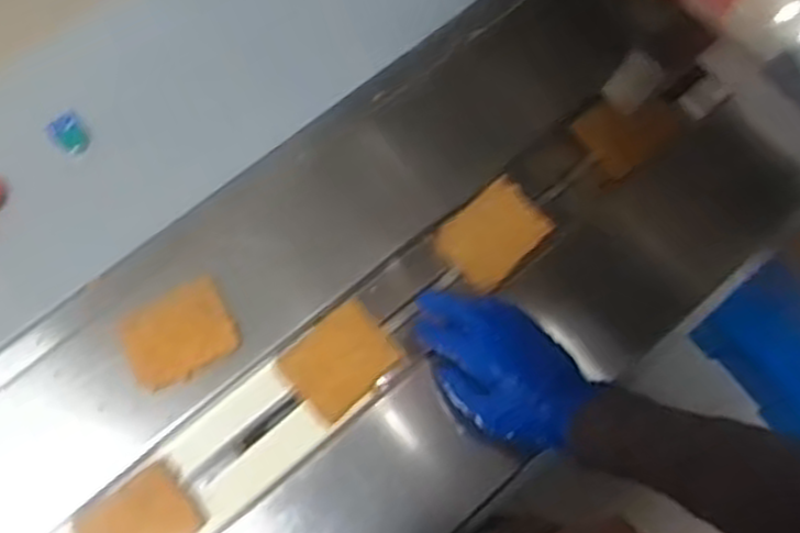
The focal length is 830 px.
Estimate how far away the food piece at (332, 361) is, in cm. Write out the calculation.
Opposite edges: (300, 396), (378, 324)
Actual size: about 9.1 cm
Size in pixels = sqrt((378 - 300)^2 + (396 - 324)^2) = 106 px
Depth = focal length * actual size / size in pixels = 830 * 9.1 / 106 = 71.3 cm
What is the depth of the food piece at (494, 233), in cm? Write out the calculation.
Opposite edges: (454, 269), (528, 197)
Actual size: about 9.4 cm
Size in pixels = sqrt((528 - 454)^2 + (269 - 197)^2) = 103 px
Depth = focal length * actual size / size in pixels = 830 * 9.4 / 103 = 75.7 cm
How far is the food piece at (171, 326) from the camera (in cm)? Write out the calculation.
Opposite edges: (127, 364), (228, 308)
Actual size: about 9.4 cm
Size in pixels = sqrt((228 - 127)^2 + (364 - 308)^2) = 115 px
Depth = focal length * actual size / size in pixels = 830 * 9.4 / 115 = 67.8 cm
